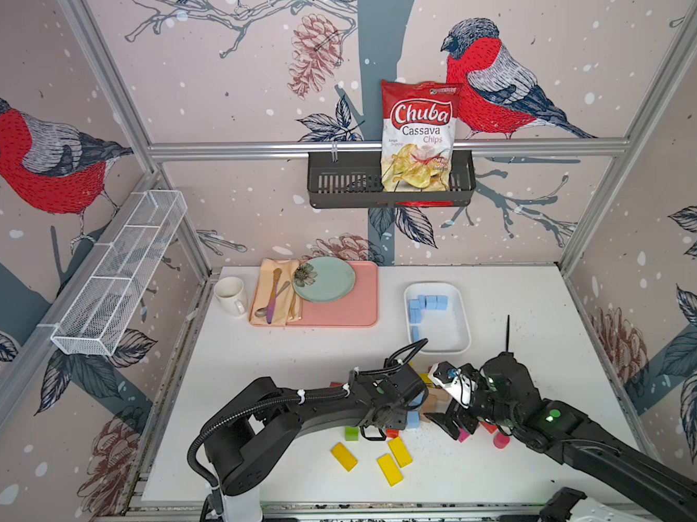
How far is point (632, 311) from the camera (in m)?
0.969
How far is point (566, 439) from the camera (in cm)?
54.2
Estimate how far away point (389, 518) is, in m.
0.777
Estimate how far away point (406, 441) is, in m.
0.872
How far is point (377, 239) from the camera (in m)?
1.199
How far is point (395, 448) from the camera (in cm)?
86.1
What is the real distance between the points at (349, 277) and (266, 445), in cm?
76.4
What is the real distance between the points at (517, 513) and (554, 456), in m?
0.284
